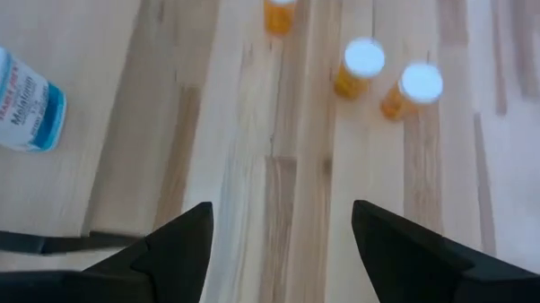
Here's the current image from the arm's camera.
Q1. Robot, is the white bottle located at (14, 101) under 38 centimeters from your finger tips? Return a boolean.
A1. true

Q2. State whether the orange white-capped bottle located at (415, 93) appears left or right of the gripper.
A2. Right, that's it.

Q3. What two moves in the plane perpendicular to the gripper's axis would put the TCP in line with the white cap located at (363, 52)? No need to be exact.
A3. To center the white cap located at (363, 52) on the tool axis, the gripper moves 11 centimeters right and 6 centimeters up.

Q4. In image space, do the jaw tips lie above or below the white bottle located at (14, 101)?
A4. In the image, the jaw tips are below the white bottle located at (14, 101).

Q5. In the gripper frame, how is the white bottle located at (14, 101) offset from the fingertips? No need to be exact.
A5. Move the gripper 15 centimeters left, 3 centimeters up and 8 centimeters forward.

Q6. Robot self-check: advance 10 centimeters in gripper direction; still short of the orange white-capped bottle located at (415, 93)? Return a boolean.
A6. true

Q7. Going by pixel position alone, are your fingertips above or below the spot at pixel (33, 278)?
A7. The fingertips appear above the spot at pixel (33, 278) in the image.

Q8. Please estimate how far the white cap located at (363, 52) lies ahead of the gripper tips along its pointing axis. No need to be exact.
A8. That'd be 25 centimeters.

